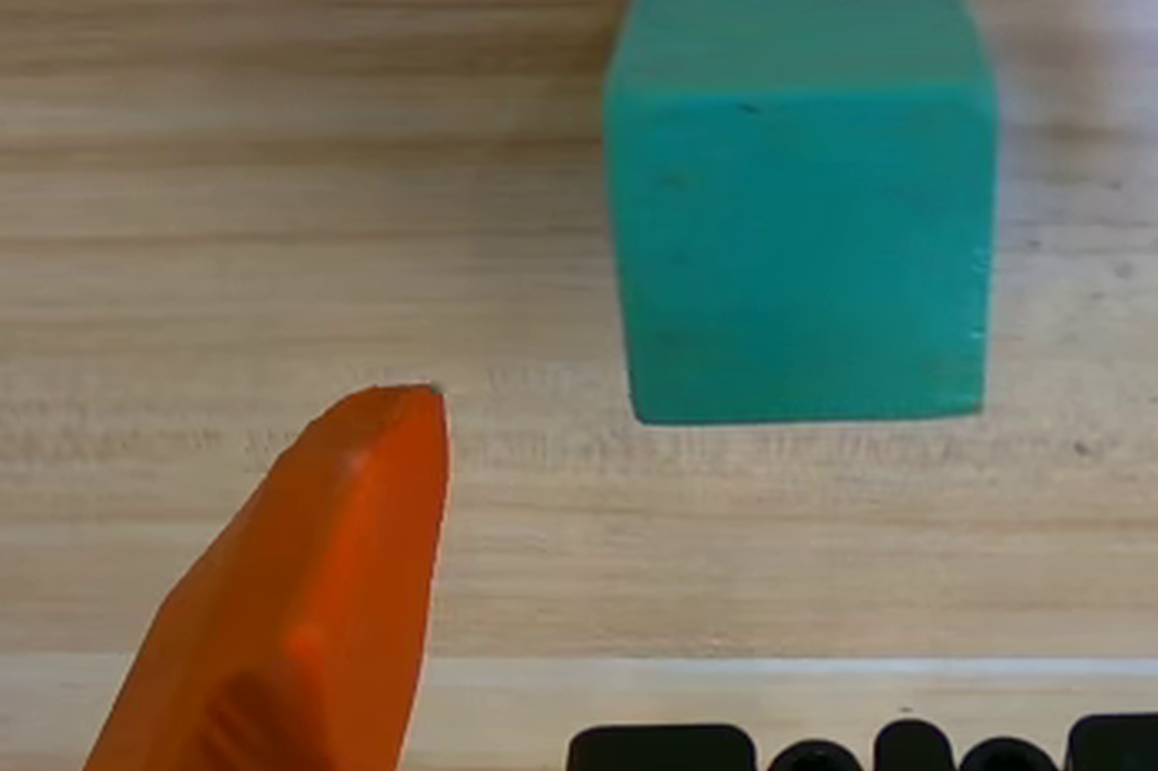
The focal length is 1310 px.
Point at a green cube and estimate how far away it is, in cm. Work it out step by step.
Pixel: (802, 127)
Endpoints: (614, 204), (995, 195)
Span in pixels = sqrt((995 - 614)^2 + (204 - 195)^2) = 381 px
Actual span: about 3.9 cm
Distance from the camera = focal length * actual span / span in pixels = 1310 * 3.9 / 381 = 13.4 cm
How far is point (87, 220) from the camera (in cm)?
18.2
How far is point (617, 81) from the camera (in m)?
0.134
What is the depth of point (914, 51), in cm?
13.8
